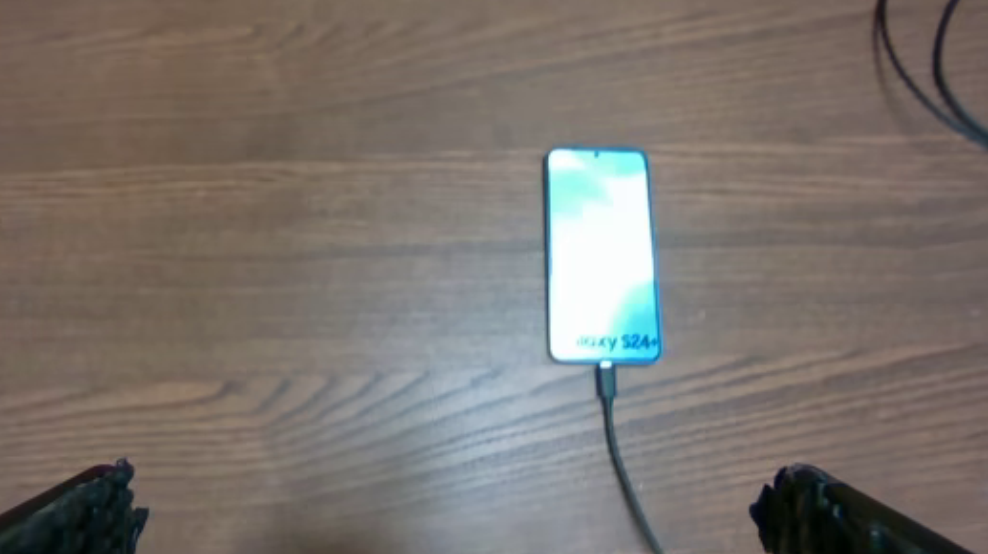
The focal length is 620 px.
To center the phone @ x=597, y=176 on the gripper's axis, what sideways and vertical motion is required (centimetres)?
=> 12.0 cm right and 5.8 cm down
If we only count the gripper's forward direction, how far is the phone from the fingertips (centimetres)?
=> 37.0 cm
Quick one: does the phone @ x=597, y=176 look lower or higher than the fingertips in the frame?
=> higher
